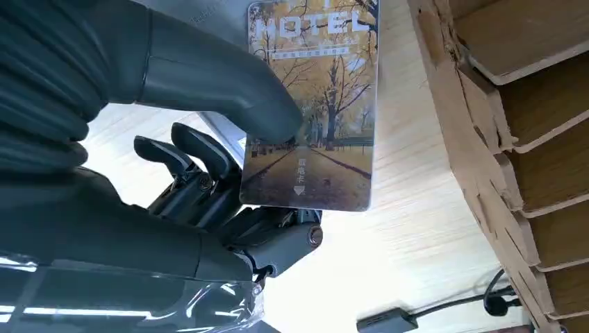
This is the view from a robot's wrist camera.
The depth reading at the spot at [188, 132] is 146 mm.
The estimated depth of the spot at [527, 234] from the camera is 112 mm.
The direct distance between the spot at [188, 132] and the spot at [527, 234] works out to 149 mm.
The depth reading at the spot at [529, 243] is 113 mm.
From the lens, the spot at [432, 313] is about 405 mm away.
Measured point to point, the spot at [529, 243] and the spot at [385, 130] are 117 mm apart.
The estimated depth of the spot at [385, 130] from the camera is 213 mm.
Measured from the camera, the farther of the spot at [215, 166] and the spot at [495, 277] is the spot at [495, 277].
